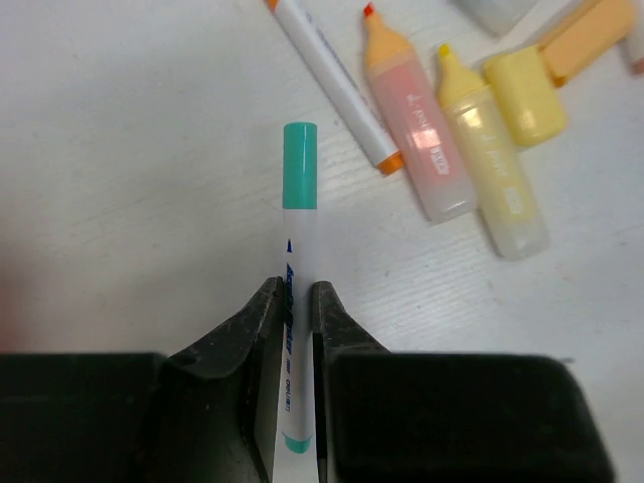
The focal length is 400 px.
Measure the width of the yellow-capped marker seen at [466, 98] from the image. Roughly 0.022 m
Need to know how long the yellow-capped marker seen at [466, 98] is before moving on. Roughly 0.103 m
